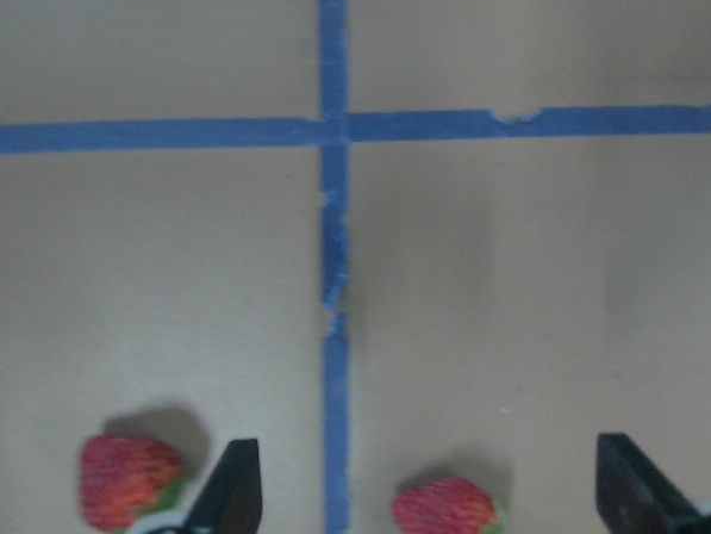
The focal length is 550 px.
* **the strawberry located at x=128, y=473 left-right relation to gripper:** Left
* **the strawberry located at x=128, y=473 forward offset from the gripper tips along the gripper's pointing direction:** 2.4 centimeters
